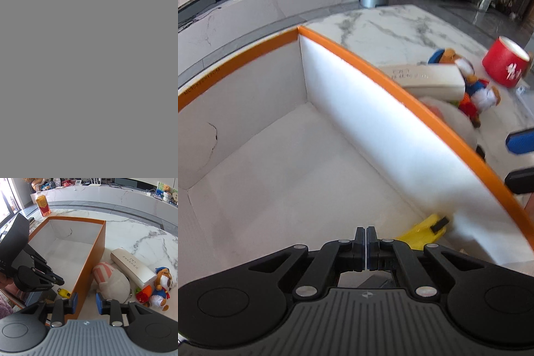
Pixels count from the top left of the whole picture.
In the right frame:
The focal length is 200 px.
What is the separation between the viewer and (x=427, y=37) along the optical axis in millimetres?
381

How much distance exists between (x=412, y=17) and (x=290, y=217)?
58.8 cm

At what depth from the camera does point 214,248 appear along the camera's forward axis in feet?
0.592

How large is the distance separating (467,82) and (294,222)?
0.974 ft

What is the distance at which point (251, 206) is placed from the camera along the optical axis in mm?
204

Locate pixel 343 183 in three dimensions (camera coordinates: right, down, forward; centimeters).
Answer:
(-1.4, 0.6, 22.1)

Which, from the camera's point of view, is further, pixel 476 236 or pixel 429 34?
pixel 429 34

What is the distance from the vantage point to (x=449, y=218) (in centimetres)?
16.8

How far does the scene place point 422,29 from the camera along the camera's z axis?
0.400 meters

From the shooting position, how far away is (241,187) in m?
0.211

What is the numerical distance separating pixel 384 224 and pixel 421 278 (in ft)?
0.463

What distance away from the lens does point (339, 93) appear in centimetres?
19.3

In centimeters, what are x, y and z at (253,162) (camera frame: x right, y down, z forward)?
(-12.3, -1.9, 22.3)

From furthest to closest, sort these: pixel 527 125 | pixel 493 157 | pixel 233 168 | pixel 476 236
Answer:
1. pixel 527 125
2. pixel 493 157
3. pixel 233 168
4. pixel 476 236

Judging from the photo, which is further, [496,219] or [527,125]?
[527,125]

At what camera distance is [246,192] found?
0.686 feet

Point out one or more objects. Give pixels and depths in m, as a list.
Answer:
- orange box (356,64): 0.142 m

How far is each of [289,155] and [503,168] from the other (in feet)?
0.976
